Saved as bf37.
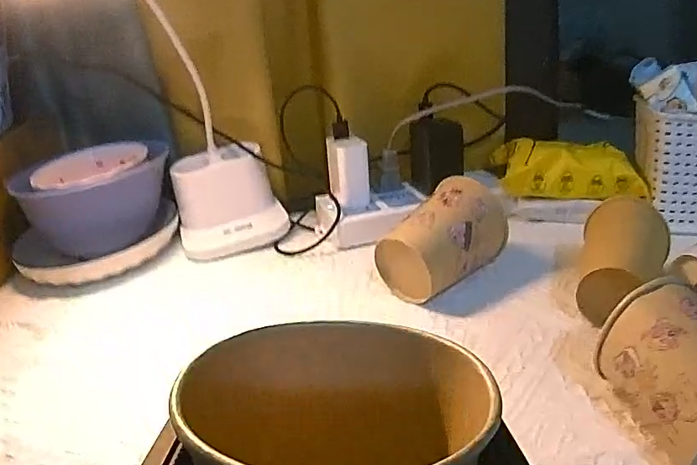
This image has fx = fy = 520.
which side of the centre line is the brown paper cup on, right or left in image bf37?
right
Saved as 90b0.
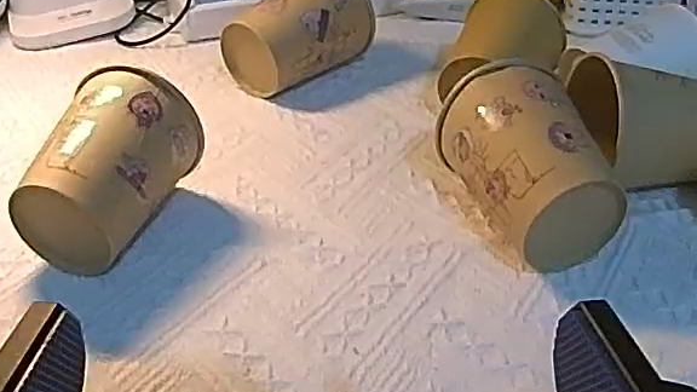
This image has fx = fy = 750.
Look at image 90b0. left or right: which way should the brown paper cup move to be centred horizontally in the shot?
right
